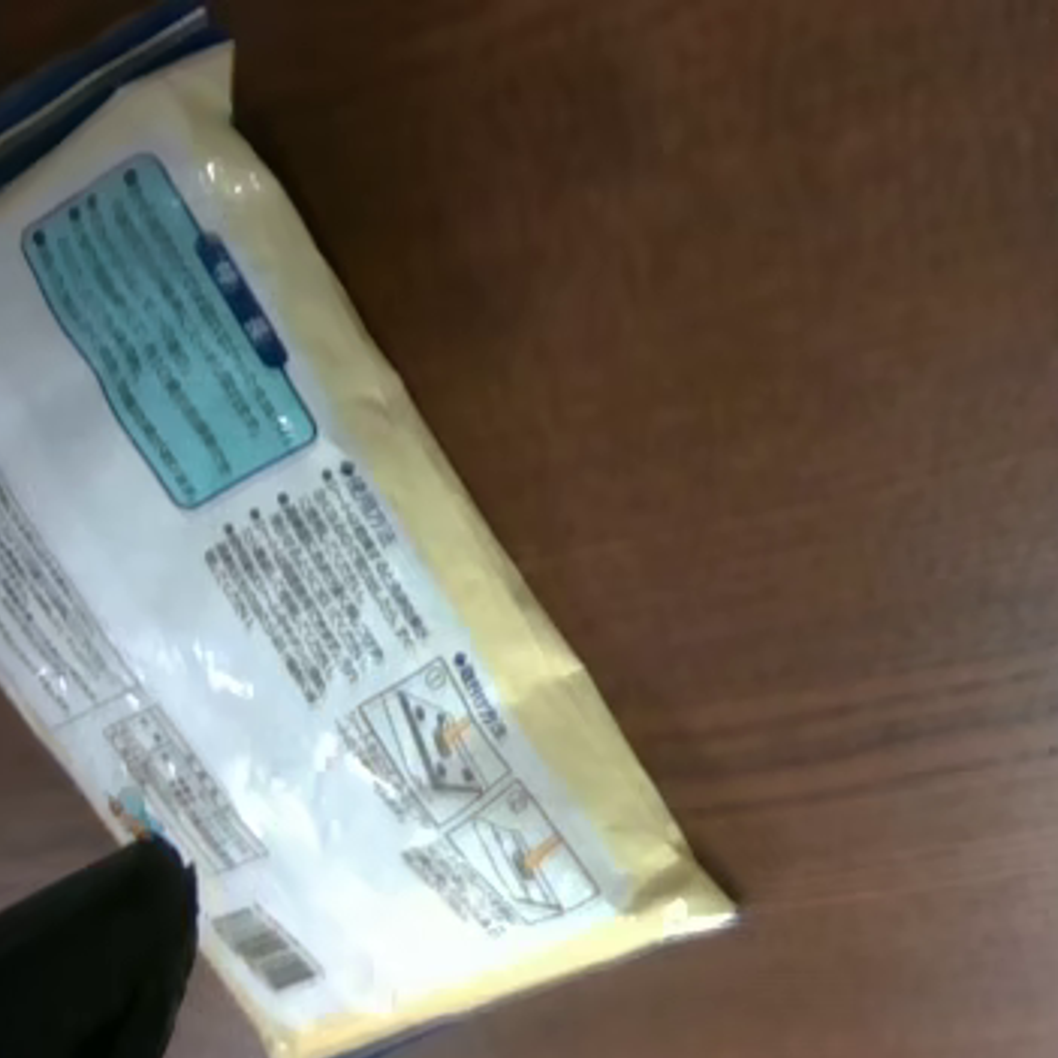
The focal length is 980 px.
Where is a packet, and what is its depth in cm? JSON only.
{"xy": [64, 348], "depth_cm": 18.9}
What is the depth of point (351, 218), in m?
0.211
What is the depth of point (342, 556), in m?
0.200
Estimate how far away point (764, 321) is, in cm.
20.5
